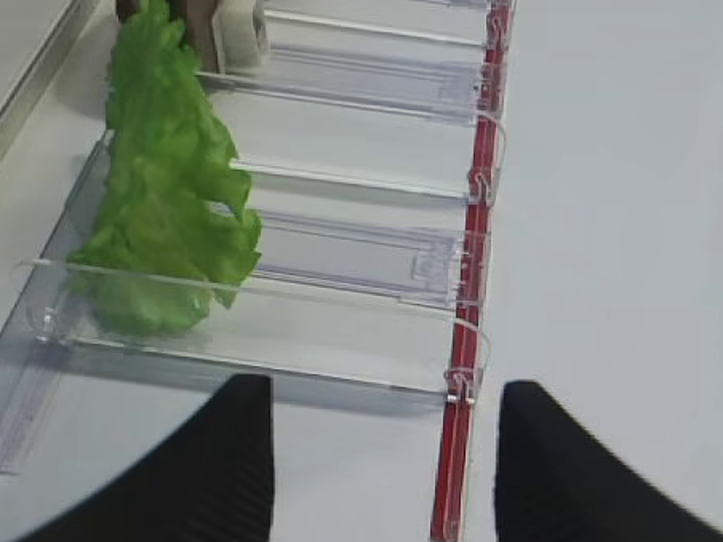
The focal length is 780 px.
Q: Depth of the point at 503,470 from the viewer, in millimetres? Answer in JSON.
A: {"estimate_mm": 114}
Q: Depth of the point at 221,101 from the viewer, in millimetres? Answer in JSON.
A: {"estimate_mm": 408}
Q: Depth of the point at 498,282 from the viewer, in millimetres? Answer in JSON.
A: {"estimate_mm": 345}
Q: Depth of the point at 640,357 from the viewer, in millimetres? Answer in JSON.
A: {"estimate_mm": 324}
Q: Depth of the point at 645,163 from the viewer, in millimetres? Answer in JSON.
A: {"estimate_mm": 390}
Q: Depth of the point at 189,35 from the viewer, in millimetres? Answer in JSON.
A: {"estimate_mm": 360}
